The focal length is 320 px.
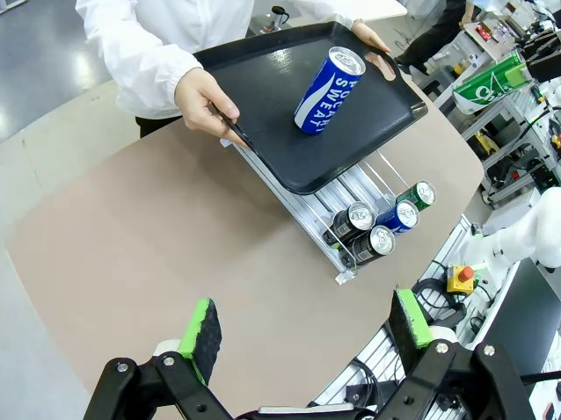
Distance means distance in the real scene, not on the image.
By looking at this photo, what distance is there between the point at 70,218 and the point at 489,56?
7.602 ft

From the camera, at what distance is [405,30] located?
291.2 centimetres

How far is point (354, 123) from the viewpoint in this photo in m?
0.535

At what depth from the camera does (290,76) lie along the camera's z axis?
0.538 meters

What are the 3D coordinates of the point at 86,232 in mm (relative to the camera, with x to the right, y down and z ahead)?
(-347, 39, 496)

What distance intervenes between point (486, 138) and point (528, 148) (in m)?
0.448

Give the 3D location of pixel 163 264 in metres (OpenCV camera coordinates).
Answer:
(-0.201, 0.095, 0.521)

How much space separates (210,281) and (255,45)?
1.410 feet

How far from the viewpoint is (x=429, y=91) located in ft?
7.639

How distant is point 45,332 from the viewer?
41.24 inches

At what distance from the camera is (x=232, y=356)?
0.497 meters

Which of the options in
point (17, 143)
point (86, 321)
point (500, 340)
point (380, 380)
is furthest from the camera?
point (17, 143)

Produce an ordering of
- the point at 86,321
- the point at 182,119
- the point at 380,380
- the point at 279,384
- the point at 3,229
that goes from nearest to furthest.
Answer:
the point at 86,321
the point at 279,384
the point at 182,119
the point at 380,380
the point at 3,229

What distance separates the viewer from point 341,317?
0.580m

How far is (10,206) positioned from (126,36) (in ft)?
4.539

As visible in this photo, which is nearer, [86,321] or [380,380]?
[86,321]

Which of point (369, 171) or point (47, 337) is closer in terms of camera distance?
point (369, 171)

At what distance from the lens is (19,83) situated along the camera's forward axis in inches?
56.54

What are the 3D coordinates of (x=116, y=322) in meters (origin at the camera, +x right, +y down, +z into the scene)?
(-0.273, 0.187, 0.459)

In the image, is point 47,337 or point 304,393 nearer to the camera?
point 304,393

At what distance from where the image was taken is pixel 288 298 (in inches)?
22.24

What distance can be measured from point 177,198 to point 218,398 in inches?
14.41

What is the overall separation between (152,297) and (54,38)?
2294 millimetres
